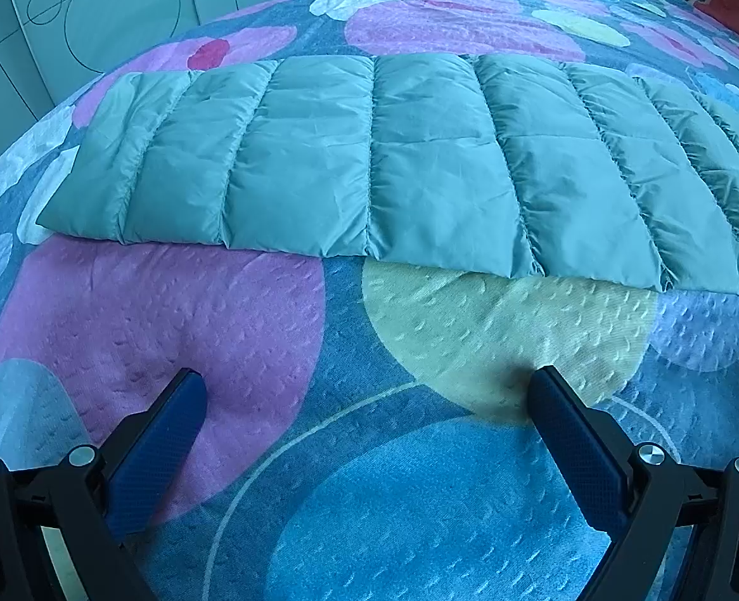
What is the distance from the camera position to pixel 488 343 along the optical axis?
0.364 feet

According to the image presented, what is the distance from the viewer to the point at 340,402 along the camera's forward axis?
0.10 m

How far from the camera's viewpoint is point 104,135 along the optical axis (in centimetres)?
15.7

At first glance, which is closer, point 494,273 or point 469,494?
point 469,494

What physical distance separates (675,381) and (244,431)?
0.444 feet

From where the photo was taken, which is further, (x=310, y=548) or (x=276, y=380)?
(x=276, y=380)

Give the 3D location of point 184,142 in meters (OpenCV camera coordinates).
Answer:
(-0.080, -0.066, 0.145)

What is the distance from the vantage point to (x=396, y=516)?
0.09 metres

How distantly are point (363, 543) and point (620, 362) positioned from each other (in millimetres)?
92

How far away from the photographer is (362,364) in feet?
0.36

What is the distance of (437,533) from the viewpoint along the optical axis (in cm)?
8.5

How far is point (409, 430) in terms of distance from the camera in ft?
0.32

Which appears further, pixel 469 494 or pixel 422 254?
pixel 422 254

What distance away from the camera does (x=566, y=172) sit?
12.8 cm

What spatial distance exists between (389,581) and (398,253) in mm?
92

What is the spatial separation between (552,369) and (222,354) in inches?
3.74

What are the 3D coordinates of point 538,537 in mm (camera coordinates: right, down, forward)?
(43, 63, 82)

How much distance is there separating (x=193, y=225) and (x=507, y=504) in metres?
0.13

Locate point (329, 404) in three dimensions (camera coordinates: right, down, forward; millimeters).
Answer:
(-11, 28, 103)

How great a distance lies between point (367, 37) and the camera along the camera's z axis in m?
0.22

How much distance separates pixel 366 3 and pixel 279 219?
0.26 metres

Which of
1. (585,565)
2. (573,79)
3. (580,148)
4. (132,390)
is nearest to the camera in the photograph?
(585,565)

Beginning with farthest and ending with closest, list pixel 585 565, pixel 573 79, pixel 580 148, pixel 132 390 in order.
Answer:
1. pixel 573 79
2. pixel 580 148
3. pixel 132 390
4. pixel 585 565
